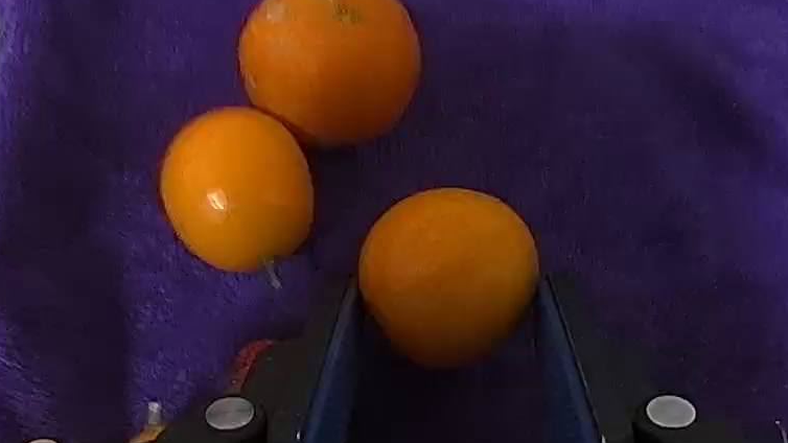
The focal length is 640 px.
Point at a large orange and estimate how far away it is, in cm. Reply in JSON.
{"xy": [327, 55], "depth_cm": 13.3}
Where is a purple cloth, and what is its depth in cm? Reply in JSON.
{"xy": [634, 50], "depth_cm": 19.4}
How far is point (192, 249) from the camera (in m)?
0.122
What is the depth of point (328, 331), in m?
0.098
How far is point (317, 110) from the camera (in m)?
0.134
